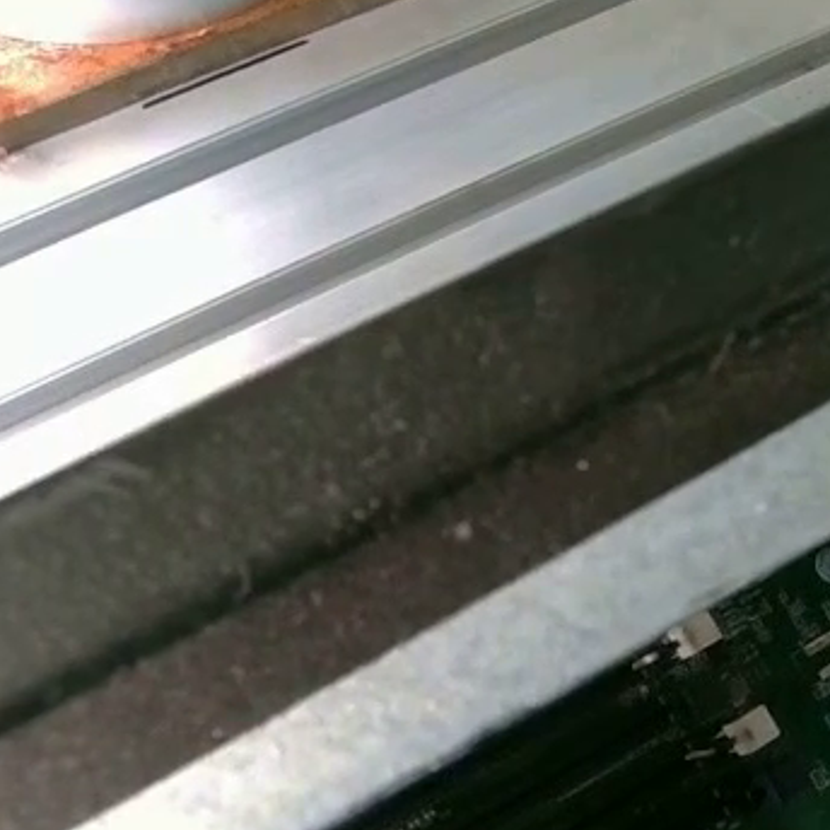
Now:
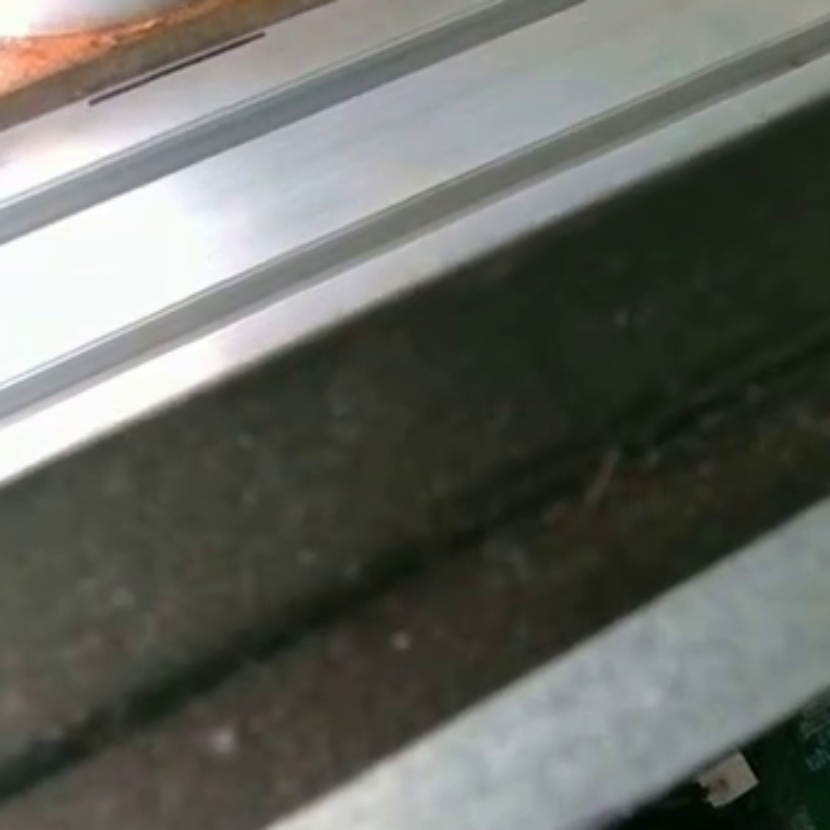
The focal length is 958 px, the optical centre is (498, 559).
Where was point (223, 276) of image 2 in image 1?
[271, 268]
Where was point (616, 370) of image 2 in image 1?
[732, 276]
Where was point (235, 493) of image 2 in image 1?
[471, 357]
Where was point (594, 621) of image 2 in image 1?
[717, 454]
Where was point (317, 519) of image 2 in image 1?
[527, 377]
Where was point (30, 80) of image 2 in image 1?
[90, 85]
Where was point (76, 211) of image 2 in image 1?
[132, 207]
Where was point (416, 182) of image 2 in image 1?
[451, 180]
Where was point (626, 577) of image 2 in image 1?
[738, 425]
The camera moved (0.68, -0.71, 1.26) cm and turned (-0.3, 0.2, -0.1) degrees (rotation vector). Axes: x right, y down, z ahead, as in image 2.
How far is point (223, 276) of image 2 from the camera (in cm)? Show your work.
Same point in image 1: (271, 268)
Lens distortion: small
Corrected for the turn = (271, 268) rotated by (0.3, -0.2, 0.1) degrees = (268, 262)
Shift in x = 268 - 223 = 45 px
Pixels from centre = 268 - 498 = -230 px
Depth = (focal length * move right - pixels from centre * move ahead) / shift = (958 * 0.68 - (-230) * 1.26) / 45 = (651.44 - (-289.8)) / 45 = 941.24 / 45 = 20.9 cm
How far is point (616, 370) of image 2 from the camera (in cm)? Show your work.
Same point in image 1: (732, 276)
Lens distortion: small
Corrected for the turn = (732, 276) rotated by (0.3, -0.2, 0.1) degrees = (729, 271)
Shift in x = 729 - 616 = 113 px
Pixels from centre = 729 - 498 = 231 px
Depth = (focal length * move right - pixels from centre * move ahead) / shift = (958 * 0.68 - 231 * 1.26) / 113 = (651.44 - 291.06) / 113 = 360.38 / 113 = 3.2 cm
